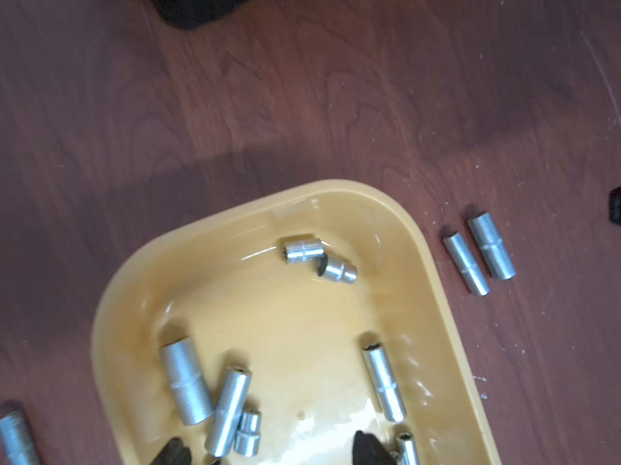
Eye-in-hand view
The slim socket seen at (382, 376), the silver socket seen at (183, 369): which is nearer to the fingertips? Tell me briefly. The nearer one: the silver socket.
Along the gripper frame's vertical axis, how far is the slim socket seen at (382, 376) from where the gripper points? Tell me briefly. The gripper should go 6.6 cm down.
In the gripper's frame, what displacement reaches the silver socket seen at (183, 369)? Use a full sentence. Go 5.5 cm to the left, 4.3 cm down and 7.3 cm forward.
